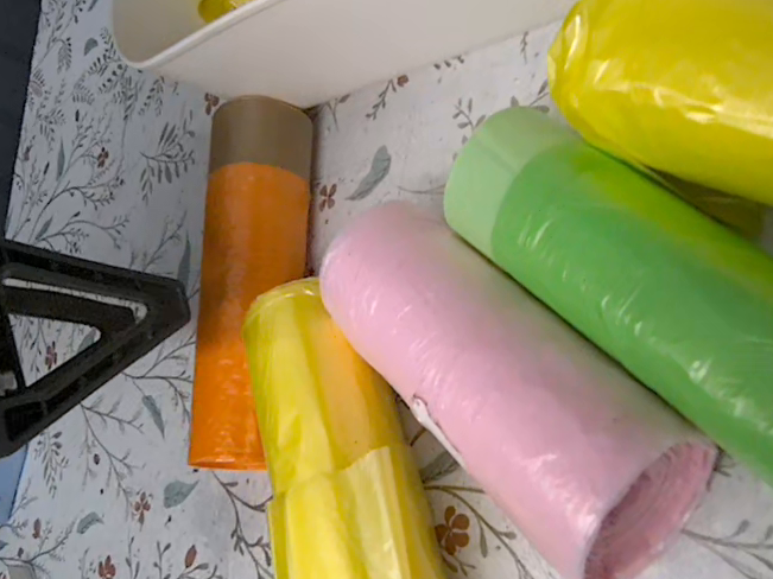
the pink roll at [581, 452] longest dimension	13.5cm
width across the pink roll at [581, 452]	4.5cm
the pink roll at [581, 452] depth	19.4cm
